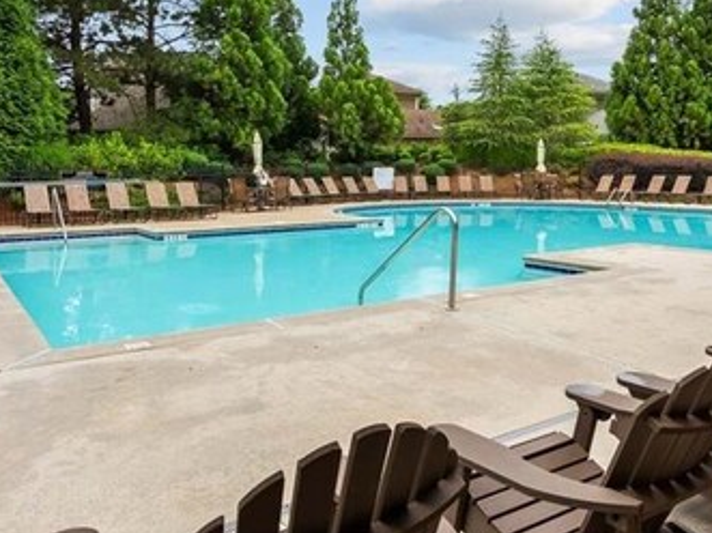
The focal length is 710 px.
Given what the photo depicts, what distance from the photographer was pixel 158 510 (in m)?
2.55

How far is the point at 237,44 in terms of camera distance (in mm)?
19573

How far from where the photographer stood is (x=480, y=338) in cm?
470

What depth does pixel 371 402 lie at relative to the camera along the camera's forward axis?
354cm

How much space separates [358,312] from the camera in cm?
557

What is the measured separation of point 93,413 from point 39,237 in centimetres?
1007

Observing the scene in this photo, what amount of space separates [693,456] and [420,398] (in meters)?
1.97

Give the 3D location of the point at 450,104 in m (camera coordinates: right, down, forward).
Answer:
(3.42, -5.86, 24.86)

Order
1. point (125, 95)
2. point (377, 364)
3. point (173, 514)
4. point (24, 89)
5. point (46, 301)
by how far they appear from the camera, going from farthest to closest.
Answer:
point (125, 95)
point (24, 89)
point (46, 301)
point (377, 364)
point (173, 514)

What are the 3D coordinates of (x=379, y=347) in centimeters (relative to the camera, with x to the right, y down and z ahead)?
(16, 50, 456)

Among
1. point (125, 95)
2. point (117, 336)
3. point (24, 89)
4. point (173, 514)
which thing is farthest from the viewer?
point (125, 95)

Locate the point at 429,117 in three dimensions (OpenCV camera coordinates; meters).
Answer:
(4.22, -8.61, 39.78)

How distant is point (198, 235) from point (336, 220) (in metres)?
2.88

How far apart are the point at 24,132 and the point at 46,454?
14.8 metres

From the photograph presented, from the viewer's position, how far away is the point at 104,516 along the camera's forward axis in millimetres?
2526

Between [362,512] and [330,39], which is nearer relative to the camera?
[362,512]

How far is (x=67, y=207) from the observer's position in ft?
47.0

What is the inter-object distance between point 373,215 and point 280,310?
964cm

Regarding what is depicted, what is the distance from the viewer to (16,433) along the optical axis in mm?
3287

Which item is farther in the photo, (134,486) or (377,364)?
(377,364)

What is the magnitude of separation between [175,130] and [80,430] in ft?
59.4

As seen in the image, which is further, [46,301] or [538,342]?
[46,301]

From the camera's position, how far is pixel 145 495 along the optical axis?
2674 millimetres
